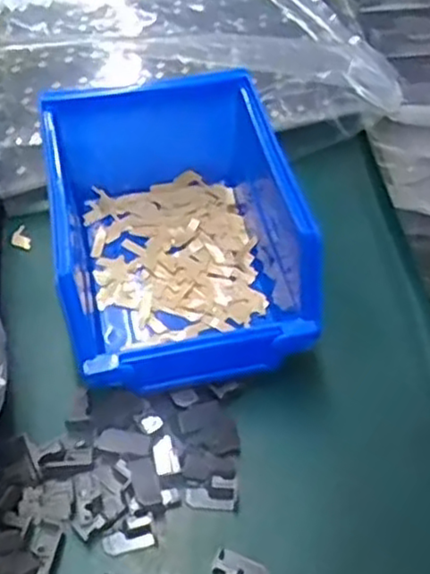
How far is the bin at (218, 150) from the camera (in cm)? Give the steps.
Endpoints: (179, 79), (179, 388)
Physical size ≈ 15.0 cm
Size in pixels = 388 − 79 = 309 px
Focal length ≈ 690 px
Distance from the camera = focal length × physical size ÷ size in pixels = 690 × 15.0 ÷ 309 = 33.5 cm
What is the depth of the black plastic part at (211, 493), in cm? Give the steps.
Endpoints: (184, 490), (238, 495)
Physical size ≈ 2.2 cm
Size in pixels = √((238 − 184)² + (495 − 490)²) = 54 px
Distance from the camera = focal length × physical size ÷ size in pixels = 690 × 2.2 ÷ 54 = 28.1 cm
